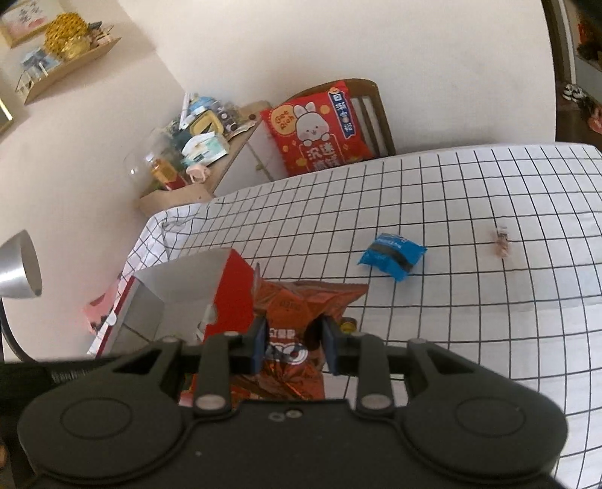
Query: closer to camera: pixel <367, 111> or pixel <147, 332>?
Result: Pixel <147, 332>
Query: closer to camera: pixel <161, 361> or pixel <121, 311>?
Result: Pixel <161, 361>
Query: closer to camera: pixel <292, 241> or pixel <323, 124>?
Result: Pixel <292, 241>
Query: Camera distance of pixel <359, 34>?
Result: 0.762 meters
